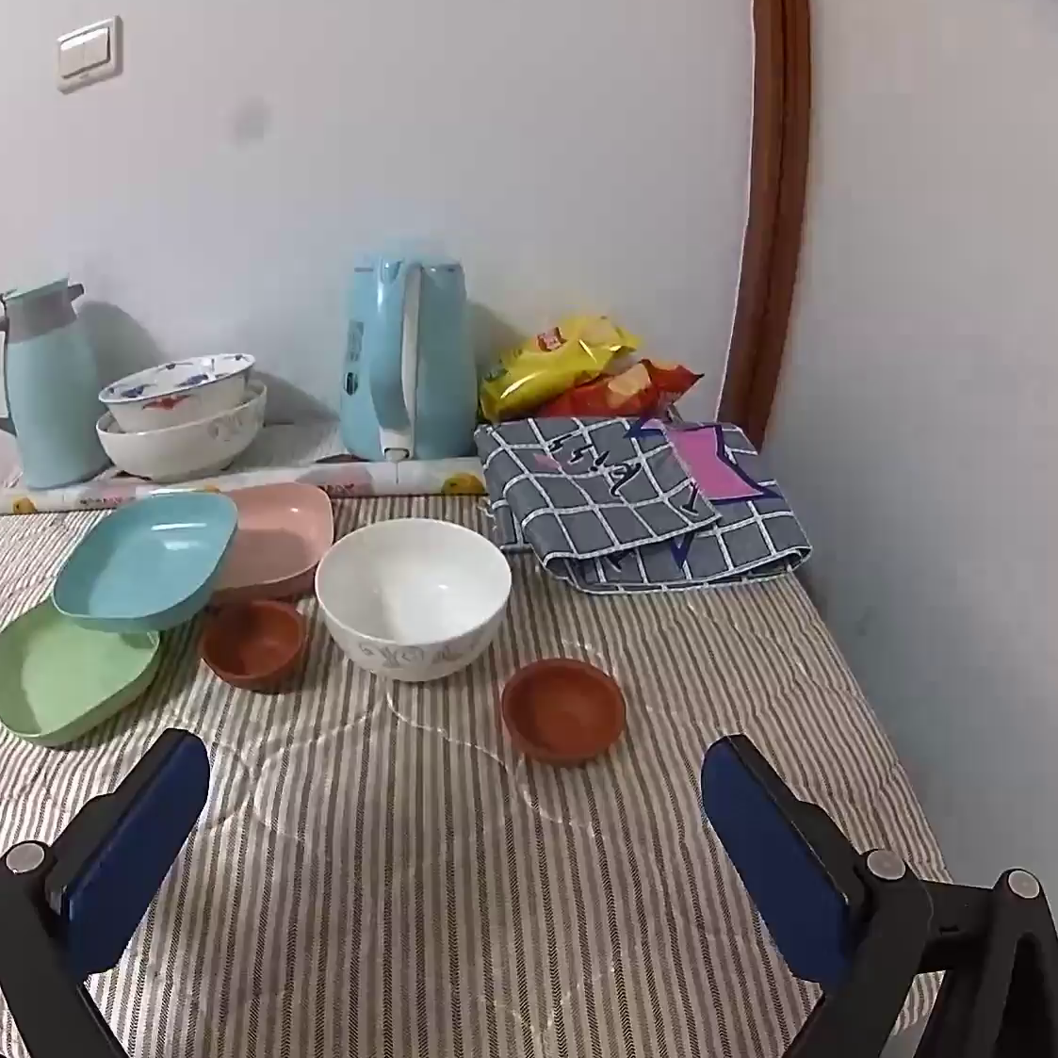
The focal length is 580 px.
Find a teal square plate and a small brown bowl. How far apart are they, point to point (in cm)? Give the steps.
Teal square plate: pixel (143, 571), depth ≈ 40.8 cm
Small brown bowl: pixel (562, 708), depth ≈ 34.2 cm
Offset across the image ≈ 32.0 cm
Depth offset = 40.8 − 34.2 = 6.6 cm
Straight-line distance = √(offset across the image² + depth offset²) = √(32.0² + 6.6²) = 32.7 cm
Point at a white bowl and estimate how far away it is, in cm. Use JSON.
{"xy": [410, 593], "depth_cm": 40.7}
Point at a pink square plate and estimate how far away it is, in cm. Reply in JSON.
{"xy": [284, 529], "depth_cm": 50.5}
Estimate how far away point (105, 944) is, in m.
0.061
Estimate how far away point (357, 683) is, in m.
0.369
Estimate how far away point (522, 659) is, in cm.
38.7
